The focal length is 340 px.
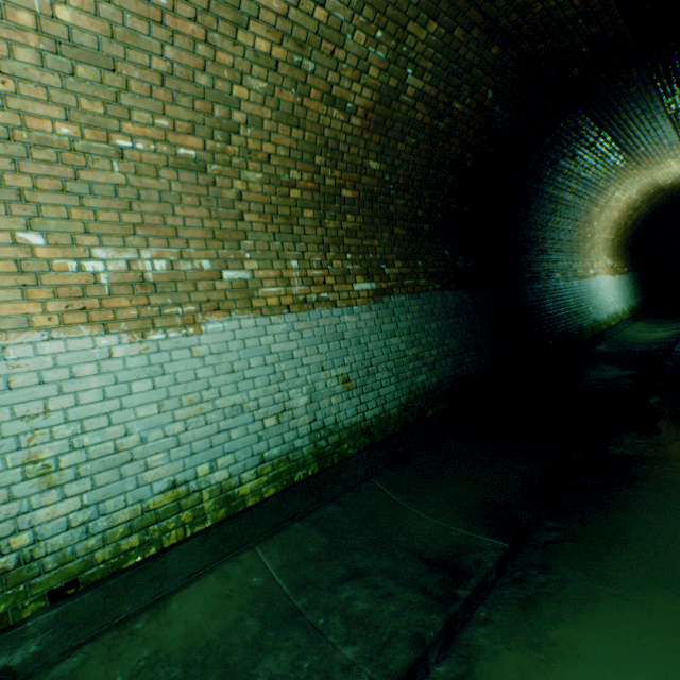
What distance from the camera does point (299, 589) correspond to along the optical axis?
2277 mm

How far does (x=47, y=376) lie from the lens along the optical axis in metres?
2.20

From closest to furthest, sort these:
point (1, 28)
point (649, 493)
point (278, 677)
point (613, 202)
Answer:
point (278, 677), point (1, 28), point (649, 493), point (613, 202)

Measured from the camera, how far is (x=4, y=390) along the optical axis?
2.07m

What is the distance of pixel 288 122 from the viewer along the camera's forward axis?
3.32 m

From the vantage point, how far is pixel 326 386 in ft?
11.6

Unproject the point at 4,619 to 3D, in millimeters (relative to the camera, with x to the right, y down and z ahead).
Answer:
(-1850, 1545, 1876)

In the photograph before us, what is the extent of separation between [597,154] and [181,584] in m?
10.5

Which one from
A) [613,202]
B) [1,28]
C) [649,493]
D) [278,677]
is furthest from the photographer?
[613,202]

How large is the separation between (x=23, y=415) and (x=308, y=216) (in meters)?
2.93

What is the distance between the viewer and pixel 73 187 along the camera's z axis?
2.41 meters

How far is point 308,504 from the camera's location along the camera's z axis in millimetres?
3010

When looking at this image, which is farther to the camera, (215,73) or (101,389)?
(215,73)

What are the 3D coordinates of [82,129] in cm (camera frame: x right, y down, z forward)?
(-181, -148, 239)

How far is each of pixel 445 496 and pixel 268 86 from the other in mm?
4085

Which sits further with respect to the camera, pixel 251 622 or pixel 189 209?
pixel 189 209

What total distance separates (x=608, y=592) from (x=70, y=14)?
15.6 feet

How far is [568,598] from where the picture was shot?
196 centimetres

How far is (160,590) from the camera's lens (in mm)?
2236

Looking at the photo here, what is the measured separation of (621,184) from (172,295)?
1263 cm

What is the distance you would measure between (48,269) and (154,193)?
0.96 metres

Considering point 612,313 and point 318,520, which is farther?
point 612,313

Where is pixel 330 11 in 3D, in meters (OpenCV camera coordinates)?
(-0.08, -2.87, 2.96)
